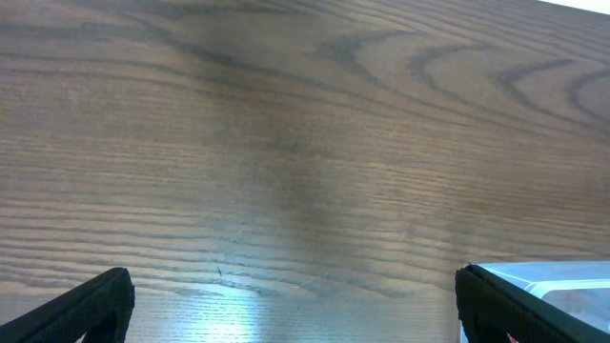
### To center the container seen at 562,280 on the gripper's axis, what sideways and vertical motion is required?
The alignment correction needed for the container seen at 562,280 in the tool frame is 308 millimeters right and 207 millimeters down.

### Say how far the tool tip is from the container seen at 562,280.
The fingertips are 423 millimeters from the container seen at 562,280.

